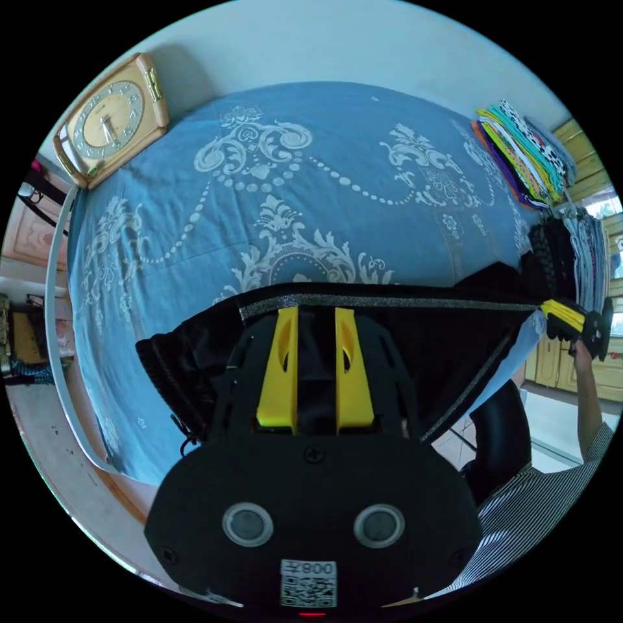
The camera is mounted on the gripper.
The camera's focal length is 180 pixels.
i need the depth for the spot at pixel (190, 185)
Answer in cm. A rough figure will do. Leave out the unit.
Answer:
37
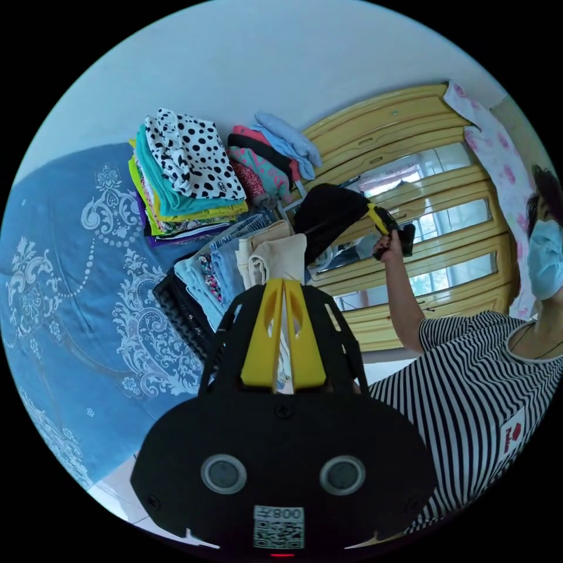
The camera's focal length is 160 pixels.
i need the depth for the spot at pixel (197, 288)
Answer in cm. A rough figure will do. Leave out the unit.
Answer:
40
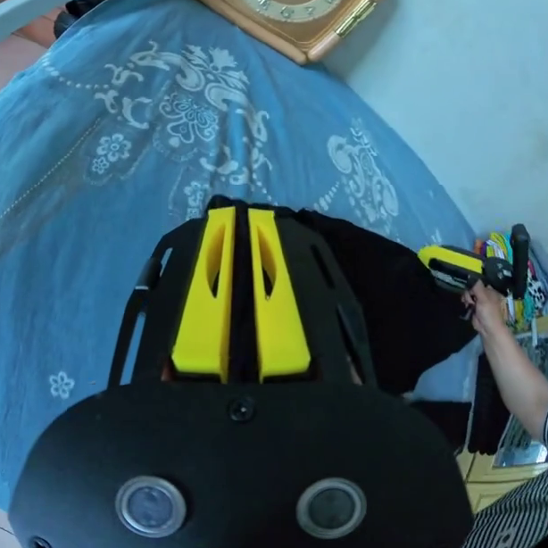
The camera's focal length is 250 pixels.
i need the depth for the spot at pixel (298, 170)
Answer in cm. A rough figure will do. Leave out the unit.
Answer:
57
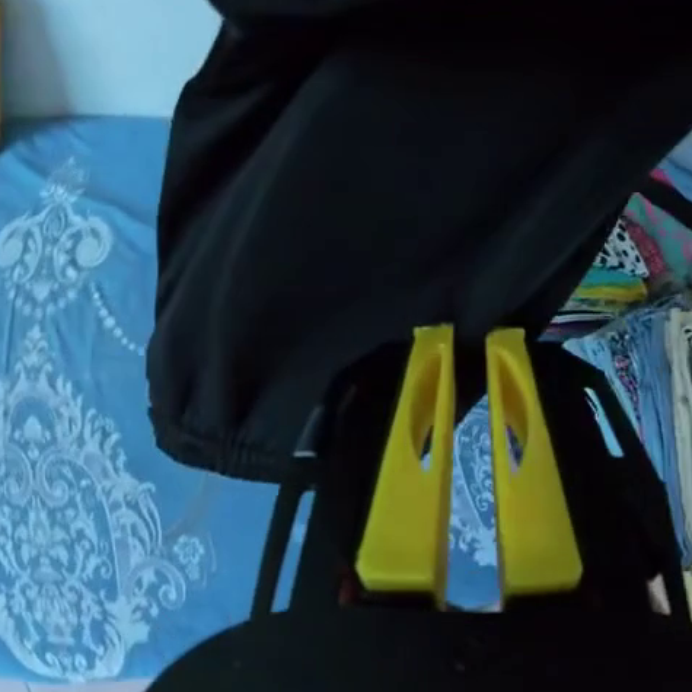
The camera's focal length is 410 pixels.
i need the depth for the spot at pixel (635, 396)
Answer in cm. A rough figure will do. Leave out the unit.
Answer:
73
